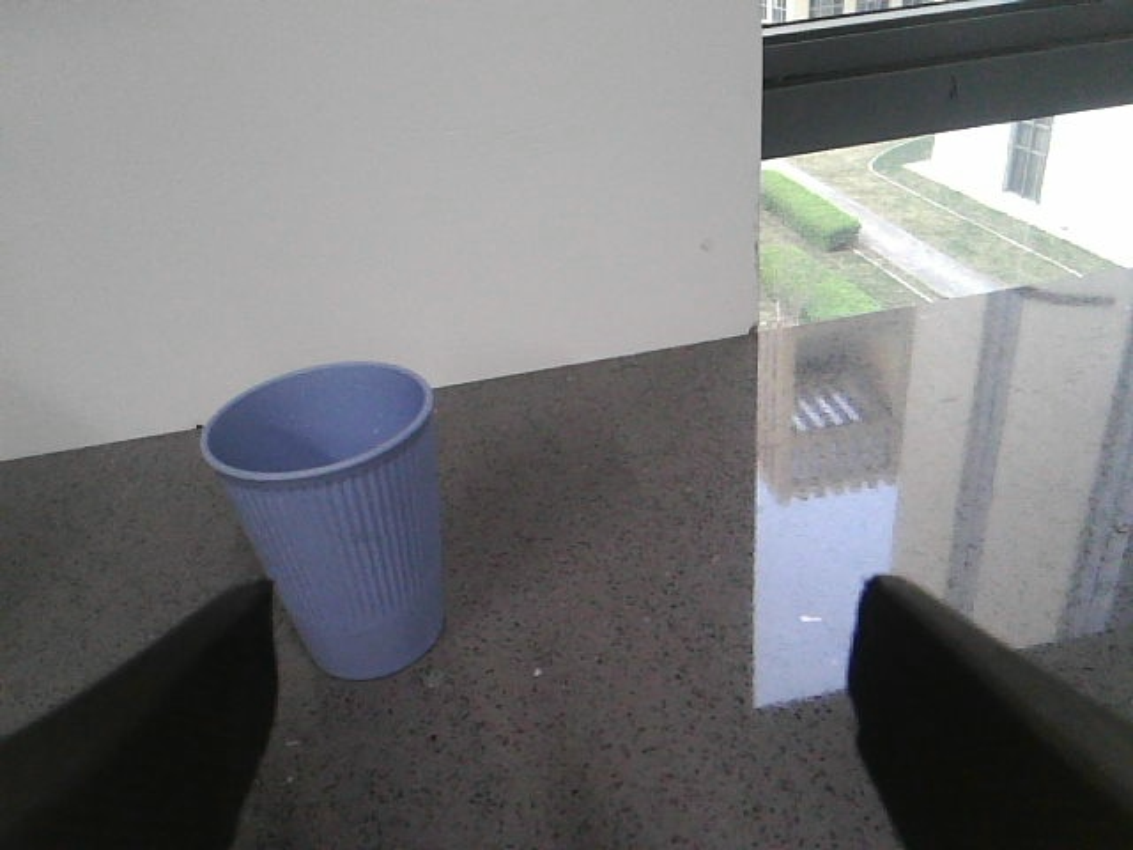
the pale blue ribbed cup span across ... 68 millimeters
the pale blue ribbed cup longest visible dimension ... 121 millimeters
depth reading for the pale blue ribbed cup ... 351 millimeters
